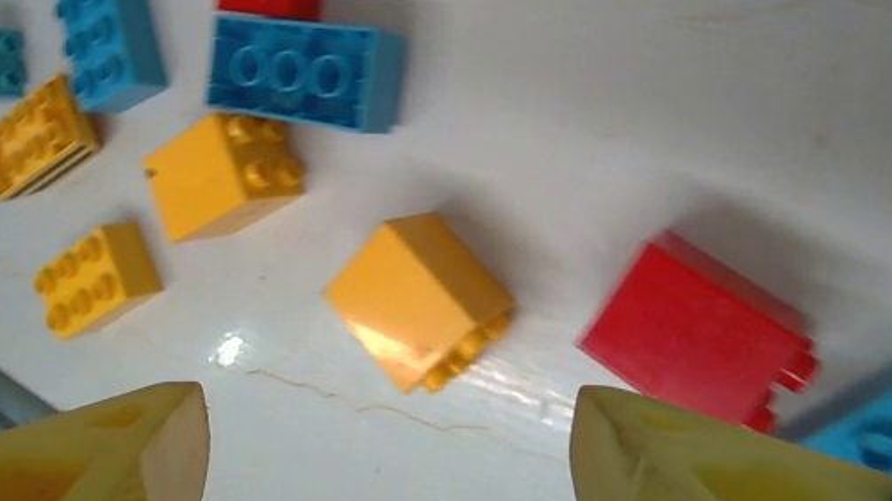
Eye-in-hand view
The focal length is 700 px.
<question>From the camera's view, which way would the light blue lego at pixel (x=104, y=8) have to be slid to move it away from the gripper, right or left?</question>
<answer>left</answer>
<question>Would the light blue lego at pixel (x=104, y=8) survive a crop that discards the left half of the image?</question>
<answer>no</answer>
